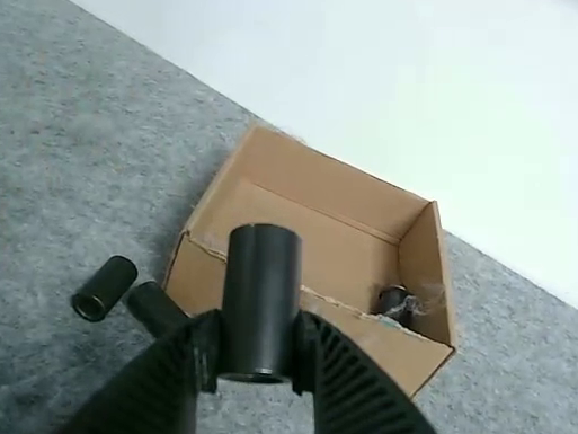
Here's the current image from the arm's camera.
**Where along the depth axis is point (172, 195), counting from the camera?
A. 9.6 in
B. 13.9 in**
B

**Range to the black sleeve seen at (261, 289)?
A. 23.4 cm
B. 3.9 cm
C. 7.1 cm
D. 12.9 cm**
D

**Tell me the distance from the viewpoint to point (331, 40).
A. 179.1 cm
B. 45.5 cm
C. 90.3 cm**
B

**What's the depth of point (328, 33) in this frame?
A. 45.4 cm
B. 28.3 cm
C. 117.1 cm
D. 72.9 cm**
A

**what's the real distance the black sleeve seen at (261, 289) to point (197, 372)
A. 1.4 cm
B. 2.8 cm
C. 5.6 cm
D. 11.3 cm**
B

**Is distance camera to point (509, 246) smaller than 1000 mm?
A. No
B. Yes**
B

